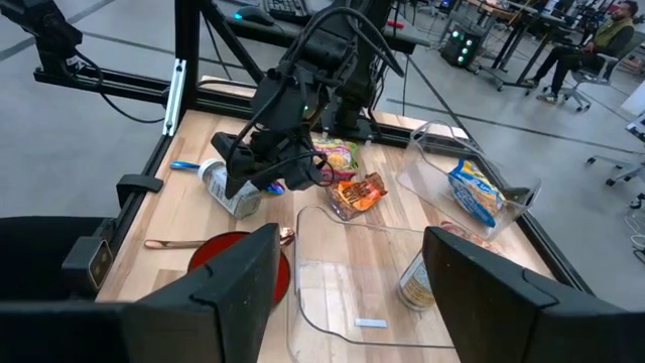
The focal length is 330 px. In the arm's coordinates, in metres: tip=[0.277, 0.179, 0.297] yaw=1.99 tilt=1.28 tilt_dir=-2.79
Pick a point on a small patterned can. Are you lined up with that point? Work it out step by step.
Small patterned can: pixel (415, 291)
Where the gripper would land if it went straight down: below the image
Offset right in the image ≈ 0.185 m
Offset up in the image ≈ 0.187 m
Image right, in the arm's axes = (cos(yaw), sin(yaw)) = (cos(1.99), sin(1.99)) = (-0.407, 0.913)
Image up, in the arm's axes = (-sin(yaw), cos(yaw)) = (-0.913, -0.407)
Move = offset right * image right + offset up * image up = 0.185 * (-0.407, 0.913) + 0.187 * (-0.913, -0.407) = (-0.246, 0.093) m
Goal = tip + move = (0.277, 0.179) + (-0.246, 0.093) = (0.031, 0.272) m
Length of the move = sqrt((-0.246)^2 + 0.093^2) = 0.263 m
Lined up (within 0.02 m)? 0.263 >= 0.02, so no
